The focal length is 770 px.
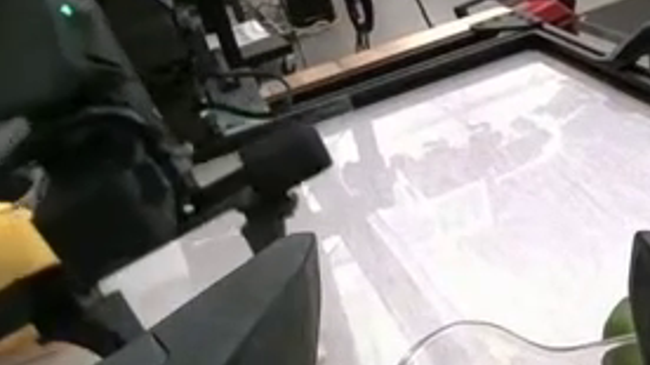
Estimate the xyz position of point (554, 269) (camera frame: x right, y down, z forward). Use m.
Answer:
(0.139, 0.052, 0.451)

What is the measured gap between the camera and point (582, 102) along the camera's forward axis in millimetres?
644

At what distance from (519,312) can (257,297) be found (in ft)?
1.199

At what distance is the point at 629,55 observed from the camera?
0.643m

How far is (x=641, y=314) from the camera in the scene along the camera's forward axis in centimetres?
9.9

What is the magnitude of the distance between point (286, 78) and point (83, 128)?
54.0 centimetres

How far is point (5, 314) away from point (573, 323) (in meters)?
0.283

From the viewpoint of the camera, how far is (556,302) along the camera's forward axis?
1.393ft

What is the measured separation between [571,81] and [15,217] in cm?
47.2

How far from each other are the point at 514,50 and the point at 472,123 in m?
0.170

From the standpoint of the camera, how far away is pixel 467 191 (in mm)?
563

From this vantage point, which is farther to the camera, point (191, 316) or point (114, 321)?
point (114, 321)

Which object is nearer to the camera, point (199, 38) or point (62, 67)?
point (62, 67)

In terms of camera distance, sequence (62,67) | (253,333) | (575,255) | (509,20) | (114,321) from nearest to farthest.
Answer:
1. (253,333)
2. (62,67)
3. (114,321)
4. (575,255)
5. (509,20)

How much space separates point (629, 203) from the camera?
0.489 m

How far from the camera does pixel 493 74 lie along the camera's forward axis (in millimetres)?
750

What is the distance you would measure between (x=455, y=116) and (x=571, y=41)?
0.162 m

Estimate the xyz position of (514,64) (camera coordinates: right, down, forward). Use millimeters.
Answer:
(193, -119, 754)

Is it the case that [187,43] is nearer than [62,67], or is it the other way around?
[62,67]

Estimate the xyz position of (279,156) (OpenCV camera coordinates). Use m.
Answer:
(-0.021, -0.013, 0.375)

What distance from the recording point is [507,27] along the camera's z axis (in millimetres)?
815

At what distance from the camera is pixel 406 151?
64.7 centimetres

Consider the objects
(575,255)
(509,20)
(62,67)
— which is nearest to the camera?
(62,67)
